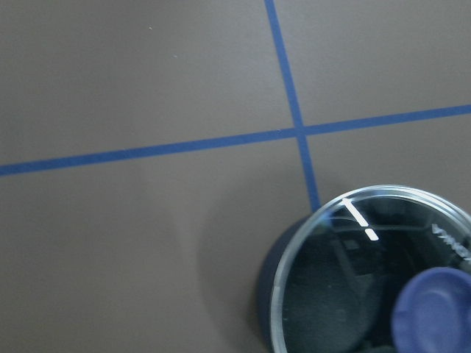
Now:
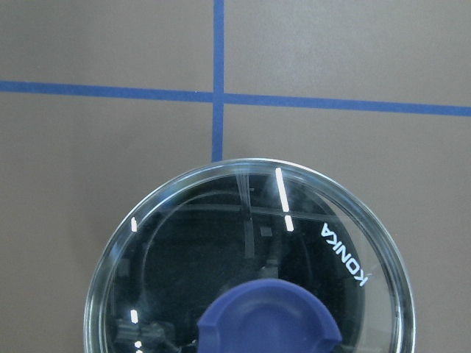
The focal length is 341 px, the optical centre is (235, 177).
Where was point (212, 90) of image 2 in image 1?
[293, 125]
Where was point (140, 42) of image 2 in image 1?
[218, 94]
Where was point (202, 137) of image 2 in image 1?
[294, 171]
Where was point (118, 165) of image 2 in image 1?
[225, 212]
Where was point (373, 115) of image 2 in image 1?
[437, 121]
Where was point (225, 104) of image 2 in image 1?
[307, 136]
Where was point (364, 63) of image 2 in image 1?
[418, 77]
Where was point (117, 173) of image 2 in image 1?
[225, 219]
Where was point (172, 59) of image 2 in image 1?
[251, 104]
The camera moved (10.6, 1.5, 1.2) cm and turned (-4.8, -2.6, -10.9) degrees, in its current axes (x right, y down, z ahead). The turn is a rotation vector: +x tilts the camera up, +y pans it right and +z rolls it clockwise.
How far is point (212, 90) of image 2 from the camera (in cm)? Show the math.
Same point in image 1: (293, 125)
Lens distortion: small
Corrected for the turn = (293, 125) rotated by (4.8, 2.6, 10.9) degrees = (322, 109)
Shift in x = 322 - 212 = 110 px
Pixels from centre = 322 - 235 = 87 px
Depth = (focal length · move right - pixels from centre · move ahead) / shift = (341 · 10.6 - 87 · 1.2) / 110 = (3614.6 - 104.4) / 110 = 3510.2 / 110 = 31.9 cm
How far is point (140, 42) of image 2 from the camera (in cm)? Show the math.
Same point in image 1: (218, 94)
Lens distortion: small
Corrected for the turn = (218, 94) rotated by (4.8, 2.6, 10.9) degrees = (252, 63)
Shift in x = 252 - 140 = 112 px
Pixels from centre = 252 - 235 = 17 px
Depth = (focal length · move right - pixels from centre · move ahead) / shift = (341 · 10.6 - 17 · 1.2) / 112 = (3614.6 - 20.4) / 112 = 3594.2 / 112 = 32.1 cm
